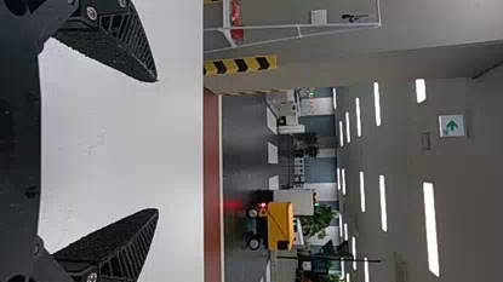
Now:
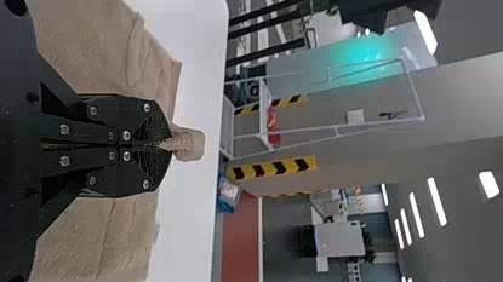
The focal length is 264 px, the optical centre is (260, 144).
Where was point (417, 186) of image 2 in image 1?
[363, 91]
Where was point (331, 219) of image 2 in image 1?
[284, 119]
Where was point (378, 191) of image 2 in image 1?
[329, 95]
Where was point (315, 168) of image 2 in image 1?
[276, 67]
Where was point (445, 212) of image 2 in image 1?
[381, 115]
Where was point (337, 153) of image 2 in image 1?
[297, 53]
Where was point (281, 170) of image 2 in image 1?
[243, 67]
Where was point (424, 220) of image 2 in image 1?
[363, 122]
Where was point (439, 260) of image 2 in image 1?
[368, 154]
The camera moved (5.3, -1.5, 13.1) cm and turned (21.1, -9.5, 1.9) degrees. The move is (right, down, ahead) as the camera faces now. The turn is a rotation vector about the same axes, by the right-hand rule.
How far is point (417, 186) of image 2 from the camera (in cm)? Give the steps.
Match in image 1: (363, 91)
Lens distortion: small
Without the rotation = (363, 91) rotated by (-21.1, 9.5, -1.9) degrees = (416, 185)
Disparity in x = 416 - 417 = -1 px, too small to triangulate
Estimated depth ≈ 699.9 cm
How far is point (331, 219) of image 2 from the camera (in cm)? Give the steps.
Match in image 1: (284, 119)
Lens distortion: small
Without the rotation = (284, 119) rotated by (-21.1, 9.5, -1.9) degrees = (332, 217)
Disparity in y = 217 - 219 = -2 px, too small to triangulate
Estimated depth ≈ 863.4 cm
